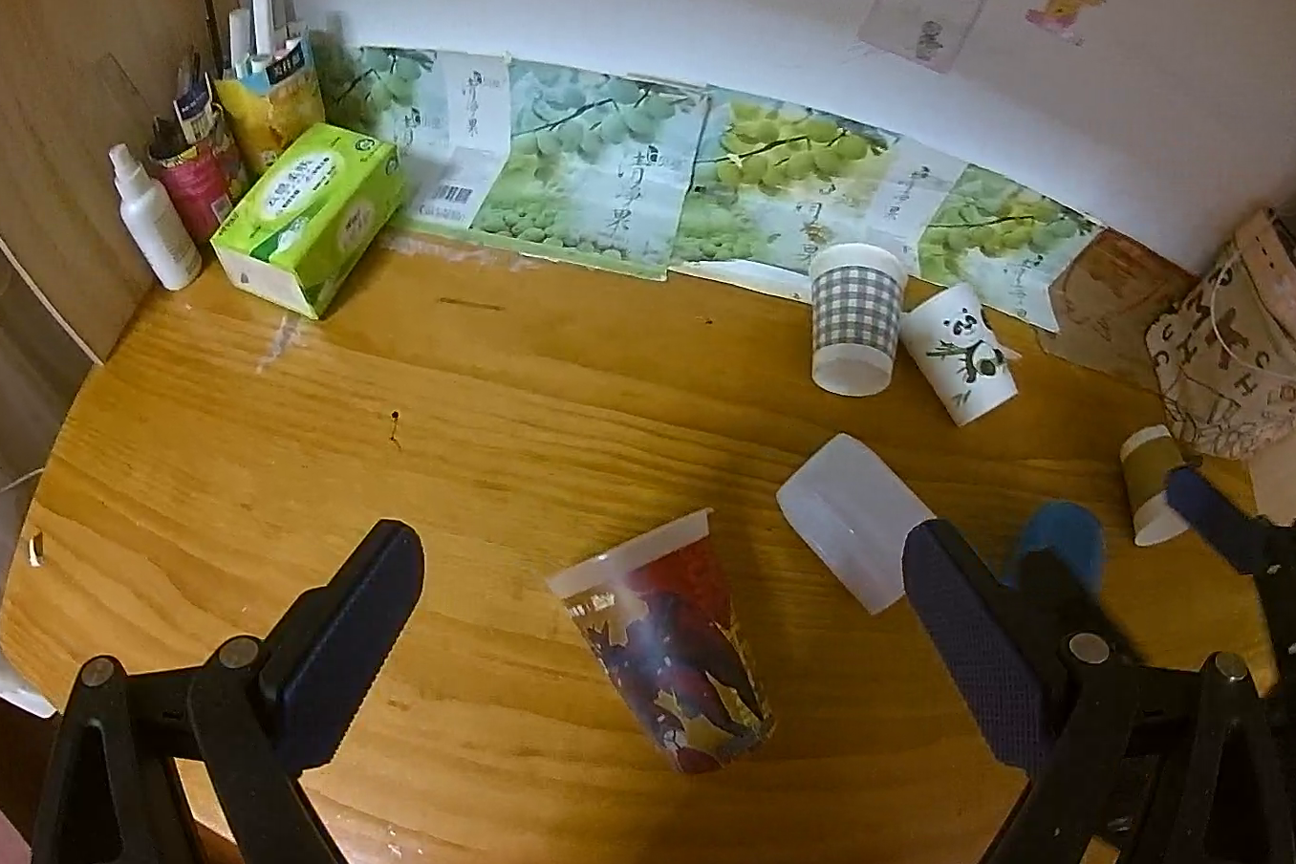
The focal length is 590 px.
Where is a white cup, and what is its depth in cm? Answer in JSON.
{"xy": [853, 518], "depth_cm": 28.6}
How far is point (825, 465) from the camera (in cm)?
29.8
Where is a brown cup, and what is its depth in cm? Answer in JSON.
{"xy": [1150, 485], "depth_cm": 32.9}
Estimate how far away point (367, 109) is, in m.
0.441
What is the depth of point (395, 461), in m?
0.314
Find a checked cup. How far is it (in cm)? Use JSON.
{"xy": [853, 317], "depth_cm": 35.0}
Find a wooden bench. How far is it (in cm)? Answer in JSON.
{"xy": [486, 408], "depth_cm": 34.2}
